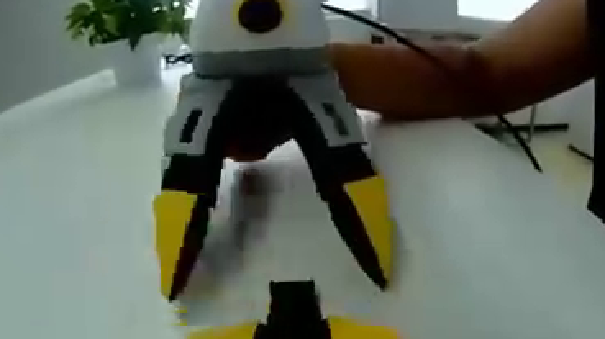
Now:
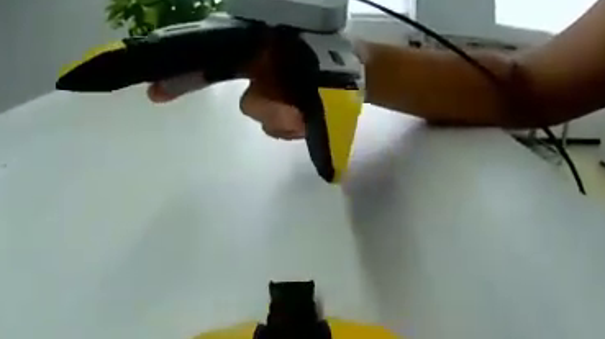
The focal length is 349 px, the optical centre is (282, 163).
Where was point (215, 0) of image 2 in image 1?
[174, 4]
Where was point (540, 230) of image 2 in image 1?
[511, 220]
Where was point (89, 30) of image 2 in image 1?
[53, 41]
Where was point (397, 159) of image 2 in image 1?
hidden
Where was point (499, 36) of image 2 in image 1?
[461, 28]
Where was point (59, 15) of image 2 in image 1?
[23, 26]
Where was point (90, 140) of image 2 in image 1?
[53, 152]
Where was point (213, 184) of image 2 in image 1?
hidden
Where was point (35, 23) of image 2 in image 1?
out of view
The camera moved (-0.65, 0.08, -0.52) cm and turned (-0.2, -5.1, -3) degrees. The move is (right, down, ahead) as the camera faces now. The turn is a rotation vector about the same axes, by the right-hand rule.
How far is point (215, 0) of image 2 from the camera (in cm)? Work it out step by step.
Same point in image 1: (174, 4)
Lens distortion: too large to triangulate
Depth by eye ≈ 84.7 cm
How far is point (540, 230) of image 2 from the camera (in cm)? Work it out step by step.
Same point in image 1: (511, 220)
Lens distortion: too large to triangulate
Depth by eye ≈ 17.5 cm
